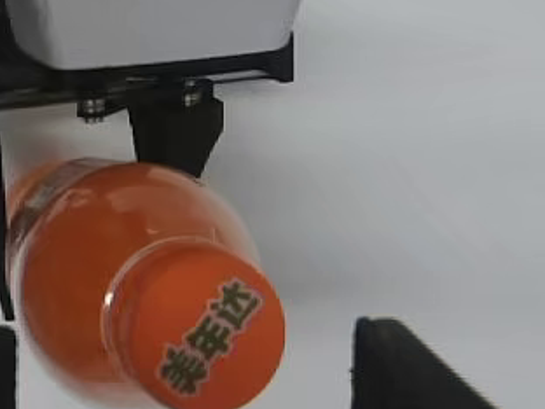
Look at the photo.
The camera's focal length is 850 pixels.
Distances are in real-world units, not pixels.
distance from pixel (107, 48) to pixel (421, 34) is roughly 25.3 centimeters
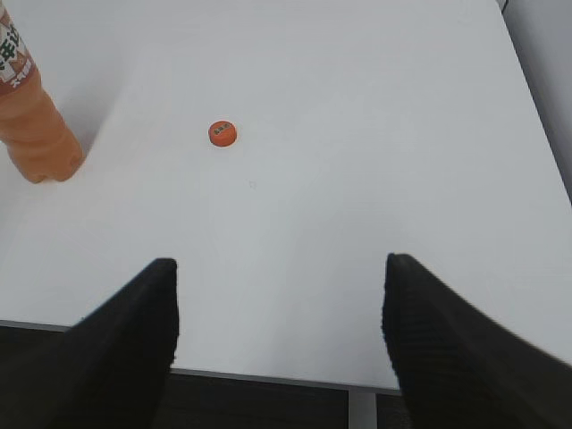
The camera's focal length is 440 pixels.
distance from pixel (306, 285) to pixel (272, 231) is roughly 6.2 centimeters
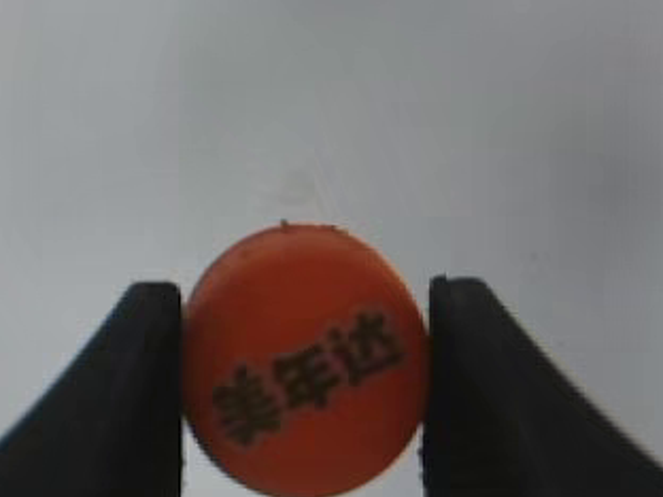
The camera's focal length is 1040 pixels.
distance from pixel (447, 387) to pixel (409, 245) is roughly 11.2 centimeters
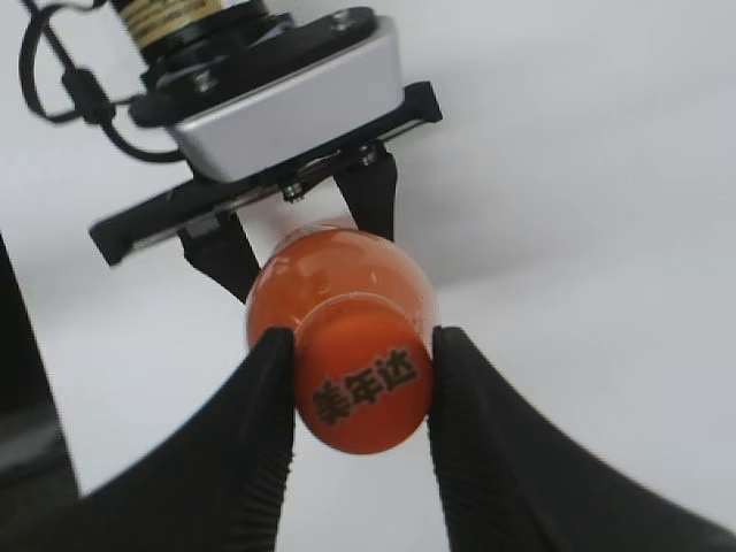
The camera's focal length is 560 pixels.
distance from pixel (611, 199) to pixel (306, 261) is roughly 26.7 centimeters
